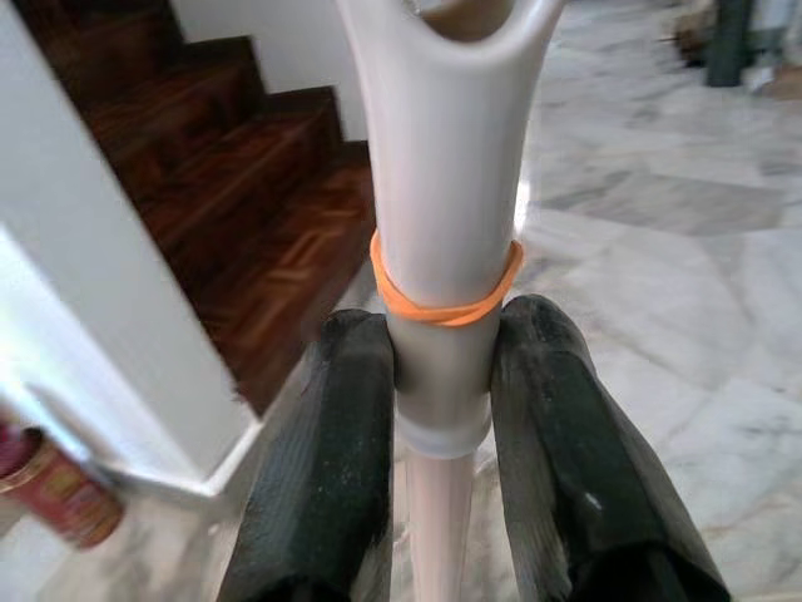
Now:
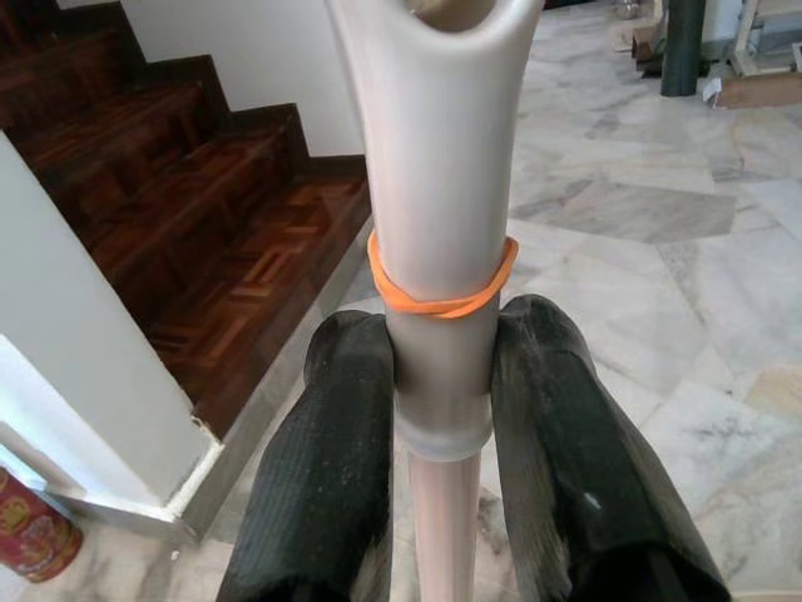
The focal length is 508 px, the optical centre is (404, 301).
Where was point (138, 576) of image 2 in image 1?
[178, 548]
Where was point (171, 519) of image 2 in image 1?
[211, 494]
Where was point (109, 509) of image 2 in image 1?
[150, 481]
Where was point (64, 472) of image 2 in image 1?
[109, 442]
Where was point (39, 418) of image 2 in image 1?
[89, 389]
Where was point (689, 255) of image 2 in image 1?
[736, 249]
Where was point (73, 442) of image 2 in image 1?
[120, 414]
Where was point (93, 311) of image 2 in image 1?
[144, 285]
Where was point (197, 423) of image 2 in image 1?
[238, 401]
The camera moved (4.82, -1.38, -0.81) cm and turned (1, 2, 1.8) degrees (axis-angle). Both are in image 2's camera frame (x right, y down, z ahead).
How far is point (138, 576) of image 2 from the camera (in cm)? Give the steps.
Match in image 1: (178, 548)
Lens distortion: small
With the camera's turn undone = (178, 548) rotated by (-1, -2, -1.8) degrees = (163, 571)
Parallax in x = 163 - 138 = 25 px
Pixels from centre = 163 - 404 = -241 px
Depth = (focal length * move right - pixels from centre * move ahead) / parallax = (508 * 4.82 - (-241) * (-0.81)) / 25 = (2448.56 - 195.21) / 25 = 2253.35 / 25 = 90.1 cm
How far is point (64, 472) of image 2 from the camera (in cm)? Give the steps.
Match in image 1: (109, 442)
Lens distortion: small
With the camera's turn undone = (109, 442) rotated by (-1, -2, -1.8) degrees = (88, 464)
Parallax in x = 88 - 64 = 24 px
Pixels from centre = 88 - 404 = -316 px
Depth = (focal length * move right - pixels from centre * move ahead) / parallax = (508 * 4.82 - (-316) * (-0.81)) / 24 = (2448.56 - 255.96) / 24 = 2192.6 / 24 = 91.4 cm
